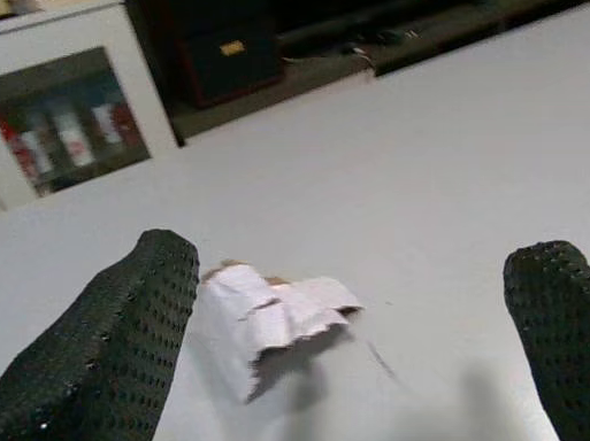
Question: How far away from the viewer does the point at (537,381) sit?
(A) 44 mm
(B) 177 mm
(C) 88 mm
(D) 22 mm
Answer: (C) 88 mm

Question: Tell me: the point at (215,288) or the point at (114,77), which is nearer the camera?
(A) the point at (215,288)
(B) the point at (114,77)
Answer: (A) the point at (215,288)

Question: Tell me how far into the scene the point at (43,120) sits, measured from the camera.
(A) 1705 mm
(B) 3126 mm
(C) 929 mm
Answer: (C) 929 mm

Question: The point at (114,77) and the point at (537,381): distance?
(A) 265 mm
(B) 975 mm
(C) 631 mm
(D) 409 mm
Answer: (B) 975 mm

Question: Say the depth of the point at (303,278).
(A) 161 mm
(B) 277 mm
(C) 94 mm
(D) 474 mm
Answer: (B) 277 mm

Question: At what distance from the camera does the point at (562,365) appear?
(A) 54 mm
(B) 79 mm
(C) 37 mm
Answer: (B) 79 mm

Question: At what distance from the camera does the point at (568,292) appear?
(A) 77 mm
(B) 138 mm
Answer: (A) 77 mm

